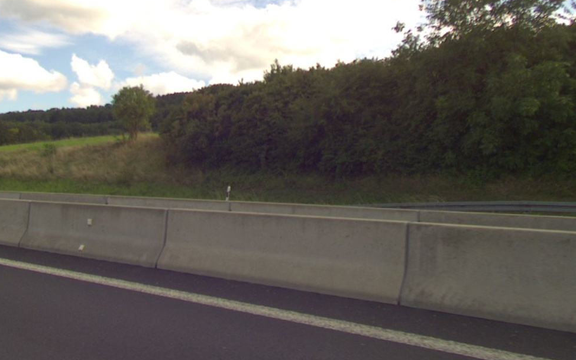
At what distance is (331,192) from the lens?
94.6 feet

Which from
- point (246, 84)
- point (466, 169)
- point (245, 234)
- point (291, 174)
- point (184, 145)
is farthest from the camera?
point (246, 84)

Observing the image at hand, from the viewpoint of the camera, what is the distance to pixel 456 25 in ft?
85.6

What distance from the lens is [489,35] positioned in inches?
926

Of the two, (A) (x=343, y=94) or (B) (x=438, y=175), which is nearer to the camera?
(B) (x=438, y=175)

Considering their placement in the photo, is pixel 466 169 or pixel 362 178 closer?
pixel 466 169

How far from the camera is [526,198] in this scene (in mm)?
24140

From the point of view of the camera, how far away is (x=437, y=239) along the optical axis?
6234mm

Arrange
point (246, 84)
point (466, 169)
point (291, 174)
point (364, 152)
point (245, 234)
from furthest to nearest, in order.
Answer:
point (246, 84), point (291, 174), point (364, 152), point (466, 169), point (245, 234)

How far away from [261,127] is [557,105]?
46.2 feet

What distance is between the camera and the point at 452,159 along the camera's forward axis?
26095mm

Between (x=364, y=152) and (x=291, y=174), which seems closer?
(x=364, y=152)

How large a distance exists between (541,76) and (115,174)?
1023 inches

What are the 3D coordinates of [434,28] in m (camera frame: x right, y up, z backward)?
(6.54, 6.68, -27.68)

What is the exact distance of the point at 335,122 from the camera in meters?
30.3

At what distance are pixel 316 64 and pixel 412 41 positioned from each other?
8.40 metres

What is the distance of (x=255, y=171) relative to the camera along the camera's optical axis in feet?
106

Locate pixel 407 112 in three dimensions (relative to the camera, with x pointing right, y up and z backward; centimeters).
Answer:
(529, 300, -2774)

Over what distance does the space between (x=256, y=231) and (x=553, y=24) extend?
19.9 meters

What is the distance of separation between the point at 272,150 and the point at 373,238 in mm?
25647

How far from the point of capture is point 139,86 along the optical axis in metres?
42.2

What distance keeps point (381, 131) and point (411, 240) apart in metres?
22.9

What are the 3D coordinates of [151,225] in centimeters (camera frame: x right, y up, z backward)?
(-196, -64, -833)
